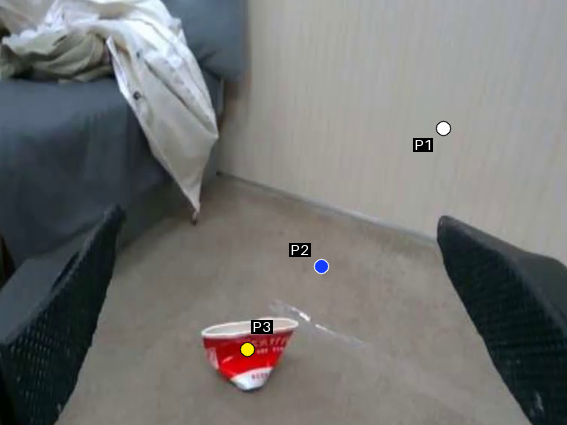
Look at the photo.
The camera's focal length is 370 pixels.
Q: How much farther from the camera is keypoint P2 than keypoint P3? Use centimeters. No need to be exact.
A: 31
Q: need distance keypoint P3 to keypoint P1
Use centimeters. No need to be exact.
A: 67
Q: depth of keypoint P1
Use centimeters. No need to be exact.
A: 96
